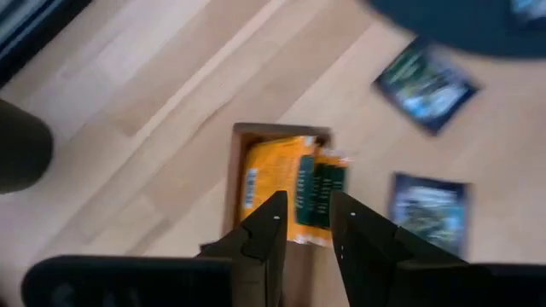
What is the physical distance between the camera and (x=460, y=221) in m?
0.236

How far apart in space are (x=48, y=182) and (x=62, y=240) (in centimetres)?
6.0

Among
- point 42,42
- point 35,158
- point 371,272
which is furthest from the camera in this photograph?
point 42,42

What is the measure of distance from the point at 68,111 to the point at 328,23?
10.89 inches

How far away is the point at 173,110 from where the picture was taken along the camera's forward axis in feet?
0.889

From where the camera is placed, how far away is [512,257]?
23.1cm

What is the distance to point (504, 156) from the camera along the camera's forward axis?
24.2 centimetres

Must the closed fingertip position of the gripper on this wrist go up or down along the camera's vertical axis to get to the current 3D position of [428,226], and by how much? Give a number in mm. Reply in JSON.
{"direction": "down", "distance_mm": 41}

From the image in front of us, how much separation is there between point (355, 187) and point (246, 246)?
0.202 meters

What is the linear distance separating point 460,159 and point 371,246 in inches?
9.01

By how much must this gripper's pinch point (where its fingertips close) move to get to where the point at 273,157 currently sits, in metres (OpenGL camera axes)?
(-0.012, 0.018, -0.090)

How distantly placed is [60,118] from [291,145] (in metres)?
0.250

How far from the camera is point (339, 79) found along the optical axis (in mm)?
262

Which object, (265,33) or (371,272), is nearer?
(371,272)

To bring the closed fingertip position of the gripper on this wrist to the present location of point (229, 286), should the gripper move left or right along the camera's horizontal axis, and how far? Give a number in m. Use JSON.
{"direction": "left", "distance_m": 0.016}

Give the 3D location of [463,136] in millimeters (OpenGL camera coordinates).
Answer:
(169, 18, -246)

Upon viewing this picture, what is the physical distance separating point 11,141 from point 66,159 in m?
0.049

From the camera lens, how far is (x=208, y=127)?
0.266 metres

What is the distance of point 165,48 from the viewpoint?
28.0cm

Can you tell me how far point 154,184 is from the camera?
0.864ft

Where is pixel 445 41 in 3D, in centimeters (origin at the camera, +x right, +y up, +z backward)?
(16.1, 10.9, -25.8)

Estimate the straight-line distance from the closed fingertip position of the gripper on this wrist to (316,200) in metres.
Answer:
0.079

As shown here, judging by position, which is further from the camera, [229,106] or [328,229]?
[229,106]

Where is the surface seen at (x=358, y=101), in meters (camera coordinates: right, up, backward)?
(0.078, 0.051, -0.258)

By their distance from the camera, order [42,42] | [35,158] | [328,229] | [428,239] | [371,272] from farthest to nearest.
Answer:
1. [42,42]
2. [35,158]
3. [428,239]
4. [328,229]
5. [371,272]

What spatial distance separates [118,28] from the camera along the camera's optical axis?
0.287 meters

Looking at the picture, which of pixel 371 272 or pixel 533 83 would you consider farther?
pixel 533 83
